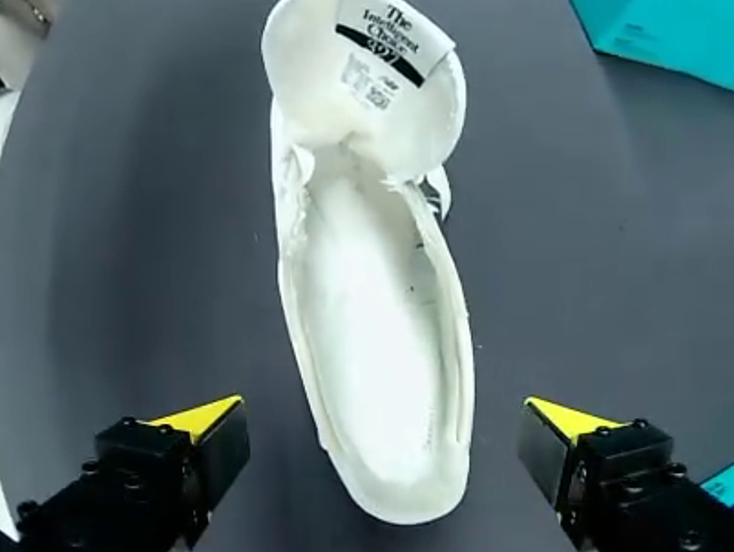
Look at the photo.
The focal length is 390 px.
From this vantage point, how far off is the spot at (340, 501)? A rough figure will do. Tell me briefly.
About 0.23 m from the camera.
Which has the larger depth value, the spot at (324, 48) or the spot at (524, 13)? Tell me briefly.
The spot at (524, 13) sits farther back.
What's the z-distance of the spot at (218, 231) from the camera? A rough figure will do. Tell me briefly.
The depth is 0.26 m.
What's the depth of the spot at (108, 264) in this frame? A rough figure will do. Tell me briefly.
0.25 m or so.
Quick one: depth of the spot at (136, 258)? A rough figure will do. Tell me briefly.
Somewhere near 0.25 m.
Compute the depth of the spot at (623, 134) in camera coordinates. A rough figure will do. Tell me briefly.
Roughly 0.26 m.
